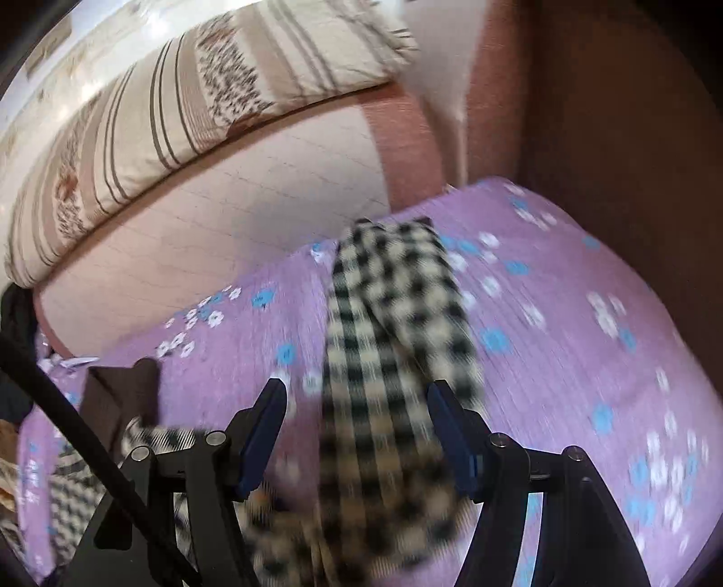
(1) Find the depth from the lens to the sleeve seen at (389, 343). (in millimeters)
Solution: 216 mm
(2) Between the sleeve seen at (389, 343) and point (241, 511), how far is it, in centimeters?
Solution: 16.9 cm
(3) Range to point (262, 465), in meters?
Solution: 0.075 m
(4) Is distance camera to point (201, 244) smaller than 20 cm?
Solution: no
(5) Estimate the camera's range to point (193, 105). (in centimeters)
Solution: 20.3 cm
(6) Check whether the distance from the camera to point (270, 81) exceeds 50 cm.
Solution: no
